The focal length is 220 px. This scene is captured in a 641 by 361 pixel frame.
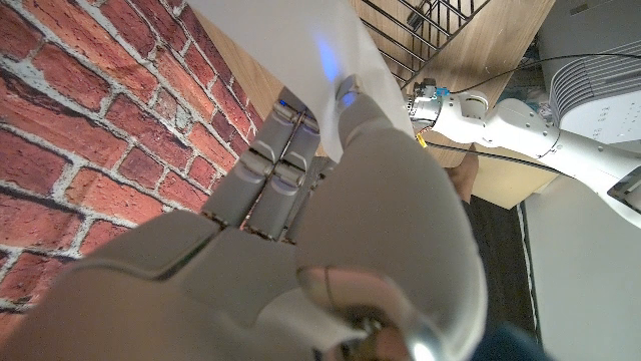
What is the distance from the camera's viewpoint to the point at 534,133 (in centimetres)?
41.5

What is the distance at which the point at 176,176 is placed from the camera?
535 millimetres

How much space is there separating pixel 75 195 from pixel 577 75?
59.20 inches

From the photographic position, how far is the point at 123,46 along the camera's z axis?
1.331 ft

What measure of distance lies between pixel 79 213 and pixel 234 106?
44.5 centimetres

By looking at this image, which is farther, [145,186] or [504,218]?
[504,218]

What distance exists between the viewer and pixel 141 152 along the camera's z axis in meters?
0.448

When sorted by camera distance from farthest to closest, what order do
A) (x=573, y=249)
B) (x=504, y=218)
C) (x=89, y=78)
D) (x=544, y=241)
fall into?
(x=504, y=218)
(x=544, y=241)
(x=573, y=249)
(x=89, y=78)

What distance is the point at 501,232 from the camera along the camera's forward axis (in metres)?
1.708

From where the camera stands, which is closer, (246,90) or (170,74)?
(170,74)

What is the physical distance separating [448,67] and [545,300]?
1750 mm

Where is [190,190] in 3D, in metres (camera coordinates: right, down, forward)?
(-0.348, 0.004, 0.581)

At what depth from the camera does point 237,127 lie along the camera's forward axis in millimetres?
721

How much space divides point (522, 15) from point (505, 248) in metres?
1.745

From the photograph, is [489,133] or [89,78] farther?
[489,133]

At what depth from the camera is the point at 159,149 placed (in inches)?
19.07

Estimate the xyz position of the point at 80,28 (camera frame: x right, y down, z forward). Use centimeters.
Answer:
(-38.4, -23.3, 35.1)

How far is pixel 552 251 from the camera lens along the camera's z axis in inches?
57.49

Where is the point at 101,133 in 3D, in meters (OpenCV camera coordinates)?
(-0.382, -0.086, 0.382)

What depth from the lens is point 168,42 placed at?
47.7 centimetres

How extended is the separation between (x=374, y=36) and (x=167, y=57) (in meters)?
0.444

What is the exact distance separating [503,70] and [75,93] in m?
0.799

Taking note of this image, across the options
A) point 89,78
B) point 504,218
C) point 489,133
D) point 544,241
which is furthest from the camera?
point 504,218
